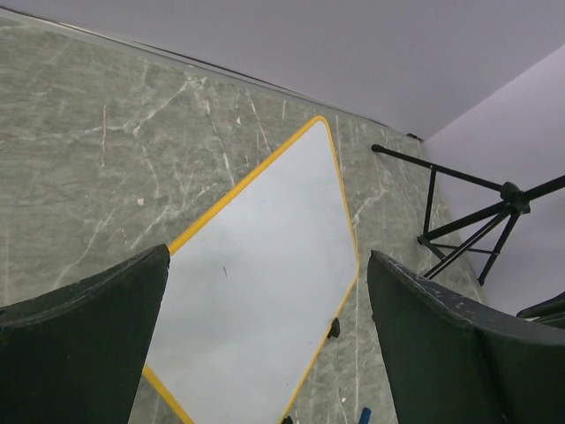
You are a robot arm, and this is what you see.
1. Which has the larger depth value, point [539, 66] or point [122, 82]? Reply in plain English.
That would be point [539, 66].
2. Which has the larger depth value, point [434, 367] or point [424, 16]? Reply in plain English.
That would be point [424, 16].
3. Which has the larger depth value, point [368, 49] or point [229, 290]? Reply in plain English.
That would be point [368, 49].
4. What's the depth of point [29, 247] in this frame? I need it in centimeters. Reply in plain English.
37.0 centimeters or so.
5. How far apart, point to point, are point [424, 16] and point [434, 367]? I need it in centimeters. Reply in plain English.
That's roughly 73.6 centimeters.
